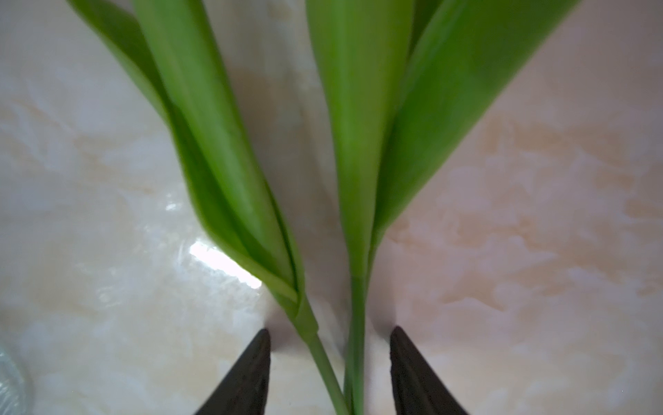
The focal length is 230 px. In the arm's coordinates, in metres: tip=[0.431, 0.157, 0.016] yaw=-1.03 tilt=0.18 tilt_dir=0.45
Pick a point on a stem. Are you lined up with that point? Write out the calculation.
Stem: pixel (318, 353)
Spot straight below the gripper: (326, 334)
Offset right in the image ≈ -0.003 m
Offset up in the image ≈ -0.007 m
Image right, in the arm's axes = (cos(yaw), sin(yaw)) = (cos(-1.03), sin(-1.03)) = (0.515, -0.857)
Image up, in the arm's axes = (-sin(yaw), cos(yaw)) = (0.857, 0.515)
Move = offset right · image right + offset up · image up = -0.003 · (0.515, -0.857) + (-0.007) · (0.857, 0.515) = (-0.008, -0.001) m
Goal = tip + move = (0.431, 0.157) + (-0.008, -0.001) = (0.423, 0.156) m
Distance to move = √((-0.008)² + (-0.001)²) = 0.008 m
Lined up (within 0.02 m)? 0.008 < 0.02, so yes
